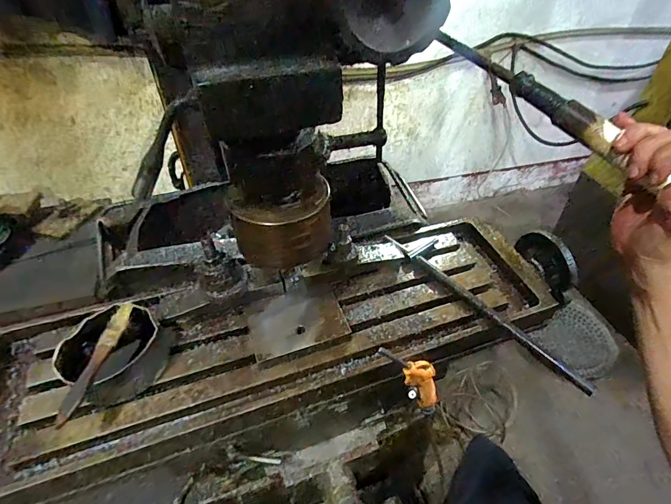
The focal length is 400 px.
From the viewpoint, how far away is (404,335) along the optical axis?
22.22 inches

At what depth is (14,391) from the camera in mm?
560

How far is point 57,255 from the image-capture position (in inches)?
55.92

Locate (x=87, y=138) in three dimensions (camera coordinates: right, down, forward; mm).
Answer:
(-884, -409, 1539)

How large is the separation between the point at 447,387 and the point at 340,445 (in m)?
0.856

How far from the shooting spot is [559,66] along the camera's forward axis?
1768mm

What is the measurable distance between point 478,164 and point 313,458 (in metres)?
1.899

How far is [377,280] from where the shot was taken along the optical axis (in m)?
0.636

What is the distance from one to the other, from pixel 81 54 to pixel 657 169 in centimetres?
162.3

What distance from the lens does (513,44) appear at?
5.345 feet

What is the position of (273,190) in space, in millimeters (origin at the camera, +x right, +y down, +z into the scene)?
(-68, -70, 462)

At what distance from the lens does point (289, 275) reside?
1.941 feet

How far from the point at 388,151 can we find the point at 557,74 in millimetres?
892

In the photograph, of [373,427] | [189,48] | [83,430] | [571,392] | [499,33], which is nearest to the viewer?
[189,48]

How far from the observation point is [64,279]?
4.715ft

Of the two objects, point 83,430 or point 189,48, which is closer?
point 189,48

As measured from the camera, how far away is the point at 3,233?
1.294 m

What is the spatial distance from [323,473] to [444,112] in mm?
1672

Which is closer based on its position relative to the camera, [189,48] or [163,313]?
[189,48]

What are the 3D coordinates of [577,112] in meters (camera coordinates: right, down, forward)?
(0.202, -0.116, 0.311)

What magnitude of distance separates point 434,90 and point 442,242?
1268mm

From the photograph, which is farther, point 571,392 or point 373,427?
point 571,392

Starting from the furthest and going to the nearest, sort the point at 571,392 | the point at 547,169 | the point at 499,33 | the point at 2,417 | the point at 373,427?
the point at 547,169 > the point at 499,33 > the point at 571,392 > the point at 373,427 > the point at 2,417
